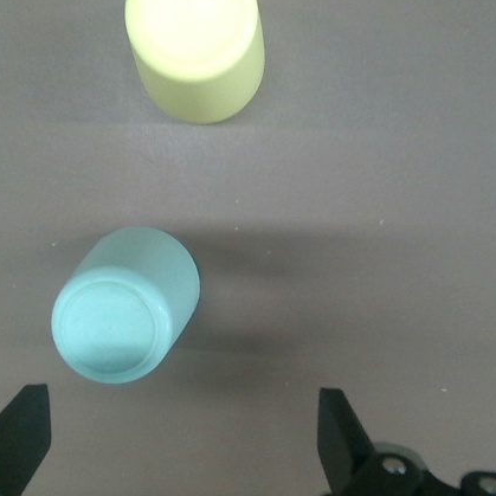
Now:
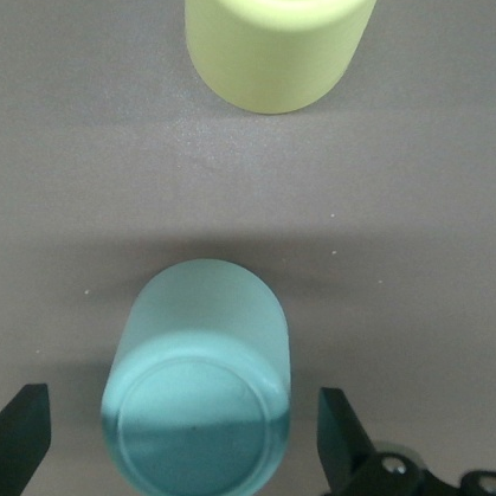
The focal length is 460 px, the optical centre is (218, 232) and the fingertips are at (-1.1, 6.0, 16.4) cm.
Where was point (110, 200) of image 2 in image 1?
[75, 178]
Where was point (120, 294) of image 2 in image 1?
[78, 247]
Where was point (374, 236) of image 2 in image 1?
[266, 219]
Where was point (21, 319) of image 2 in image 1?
[2, 262]
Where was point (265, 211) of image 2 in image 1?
[188, 195]
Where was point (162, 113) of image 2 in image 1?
[117, 116]
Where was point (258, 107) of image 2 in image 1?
[187, 119]
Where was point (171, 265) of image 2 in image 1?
[117, 229]
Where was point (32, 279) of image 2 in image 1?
[13, 233]
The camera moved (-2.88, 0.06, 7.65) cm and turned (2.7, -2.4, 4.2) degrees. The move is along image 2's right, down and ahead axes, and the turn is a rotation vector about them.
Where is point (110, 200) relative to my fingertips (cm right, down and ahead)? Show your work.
Match in image 1: (75, 178)
Lens distortion: small, but the shift is too small to rely on once the turn is undone
Estimated depth ≈ 20.8 cm
Right of the camera = (x − centre x) × depth / focal length = (110 − 218) × 20.8 / 460 = -4.9 cm
Down from the camera = (y − centre y) × depth / focal length = (200 − 232) × 20.8 / 460 = -1.4 cm
From the fingertips = (right, down, depth) − fingertips = (-4.9, -1.4, 20.8) − (-1.1, 6.0, 16.4) = (-3.8, -7.4, 4.4) cm
If I closed now, would that point be between the fingertips? no
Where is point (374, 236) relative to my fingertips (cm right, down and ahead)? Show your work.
Match in image 1: (266, 219)
Lens distortion: small
With the camera's turn undone = (266, 219) rotated by (-2.7, 2.4, -4.2) degrees = (285, 236)
Parallax in x = 285 − 374 = -89 px
Pixels from centre = 285 − 218 = 67 px
Depth = (focal length × move right − pixels from centre × move ahead) / parallax = (460 × (-2.88) − 67 × 7.65) / (-89) = (-1324.8 − 512.55) / (-89) = -1837.35 / (-89) = 20.6 cm
Right of the camera = (x − centre x) × depth / focal length = (374 − 218) × 20.6 / 460 = 7.0 cm
Down from the camera = (y − centre y) × depth / focal length = (236 − 232) × 20.6 / 460 = 0.2 cm
From the fingertips = (right, down, depth) − fingertips = (7.0, 0.2, 20.6) − (-1.1, 6.0, 16.4) = (8.1, -5.8, 4.2) cm
If I closed now, would that point be between the fingertips? no
